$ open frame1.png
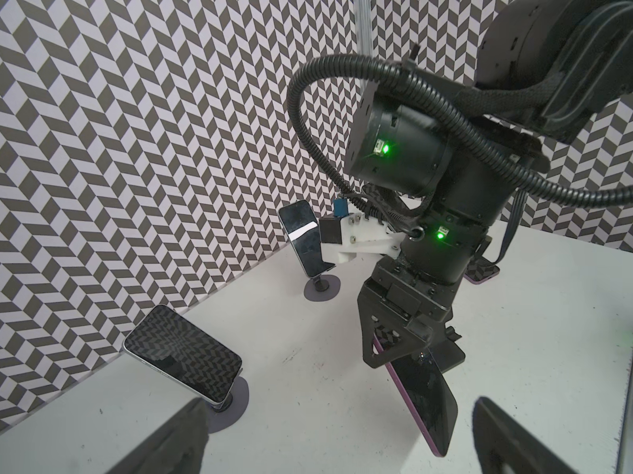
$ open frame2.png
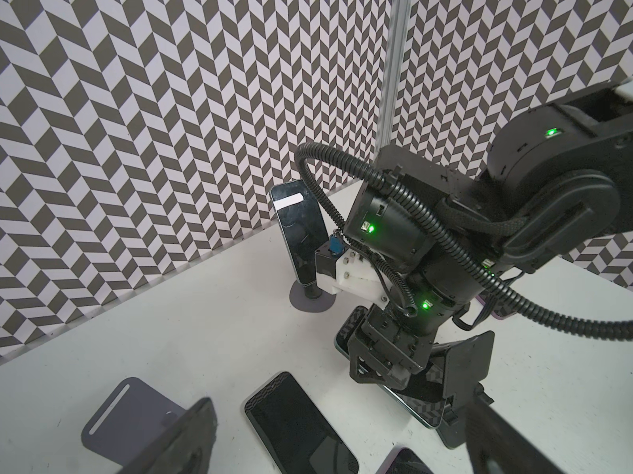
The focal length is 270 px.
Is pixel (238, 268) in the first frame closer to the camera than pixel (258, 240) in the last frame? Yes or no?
No.

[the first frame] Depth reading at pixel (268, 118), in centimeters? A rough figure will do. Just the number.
69

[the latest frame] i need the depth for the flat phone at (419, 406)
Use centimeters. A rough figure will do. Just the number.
28

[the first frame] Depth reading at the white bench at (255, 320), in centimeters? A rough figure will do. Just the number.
55

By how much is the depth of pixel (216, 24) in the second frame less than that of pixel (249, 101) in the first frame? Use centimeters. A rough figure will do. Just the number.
21

